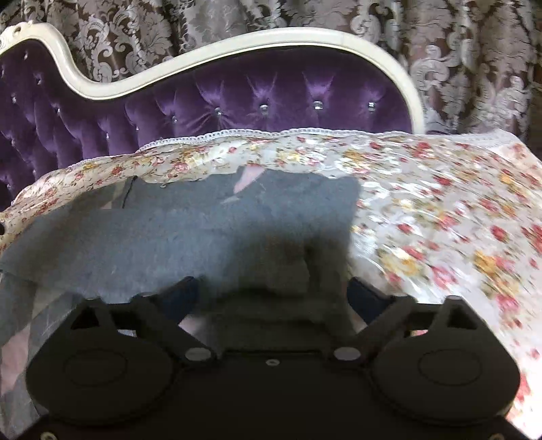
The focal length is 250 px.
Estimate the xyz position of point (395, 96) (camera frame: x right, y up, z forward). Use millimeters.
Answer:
(220, 229, 380)

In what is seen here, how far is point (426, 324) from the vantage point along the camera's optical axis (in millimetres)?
75

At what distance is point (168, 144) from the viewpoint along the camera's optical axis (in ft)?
1.404

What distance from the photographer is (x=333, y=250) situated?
17.1cm

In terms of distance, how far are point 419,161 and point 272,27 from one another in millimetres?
349

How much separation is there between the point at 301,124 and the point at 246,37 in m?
0.196

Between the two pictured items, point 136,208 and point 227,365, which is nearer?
point 227,365

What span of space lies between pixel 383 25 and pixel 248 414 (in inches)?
21.80

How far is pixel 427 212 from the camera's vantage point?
8.22 inches

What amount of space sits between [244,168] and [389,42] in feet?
1.268

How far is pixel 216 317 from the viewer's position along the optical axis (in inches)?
5.44

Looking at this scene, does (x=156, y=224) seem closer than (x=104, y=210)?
Yes

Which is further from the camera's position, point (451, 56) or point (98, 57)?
point (98, 57)

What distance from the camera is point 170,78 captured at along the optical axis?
1.314 feet

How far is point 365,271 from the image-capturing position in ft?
0.547

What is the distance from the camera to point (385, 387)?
4.1 centimetres

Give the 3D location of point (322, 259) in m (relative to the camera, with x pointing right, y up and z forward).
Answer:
(0.032, -0.025, 0.164)

